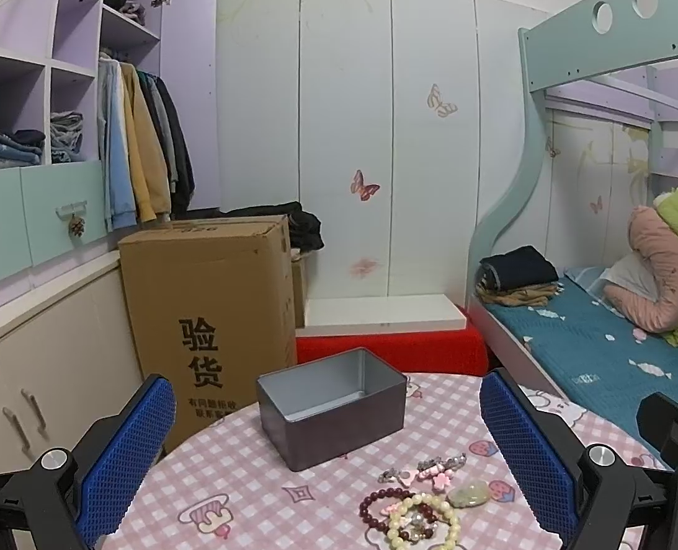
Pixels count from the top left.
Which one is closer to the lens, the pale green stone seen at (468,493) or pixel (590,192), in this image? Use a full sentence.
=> Out of the pale green stone seen at (468,493) and pixel (590,192), closest to the camera is the pale green stone seen at (468,493).
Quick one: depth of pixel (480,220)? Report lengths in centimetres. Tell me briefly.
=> The camera sees pixel (480,220) at a depth of 167.0 cm.
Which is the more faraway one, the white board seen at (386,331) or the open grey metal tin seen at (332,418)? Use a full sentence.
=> Of the white board seen at (386,331) and the open grey metal tin seen at (332,418), the more distant from the viewpoint is the white board.
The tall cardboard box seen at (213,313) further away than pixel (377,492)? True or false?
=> True
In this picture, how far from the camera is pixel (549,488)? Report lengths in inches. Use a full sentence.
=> In this image, the depth of pixel (549,488) is roughly 2.6 in.
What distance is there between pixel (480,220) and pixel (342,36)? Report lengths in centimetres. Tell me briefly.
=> Between pixel (480,220) and pixel (342,36), the distance is 102.8 cm.
